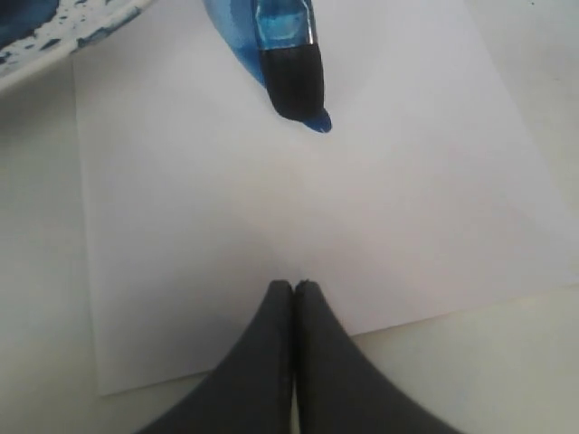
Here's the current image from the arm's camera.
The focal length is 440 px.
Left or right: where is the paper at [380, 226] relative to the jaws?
right
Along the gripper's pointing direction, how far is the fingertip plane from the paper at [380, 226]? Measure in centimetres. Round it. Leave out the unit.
4
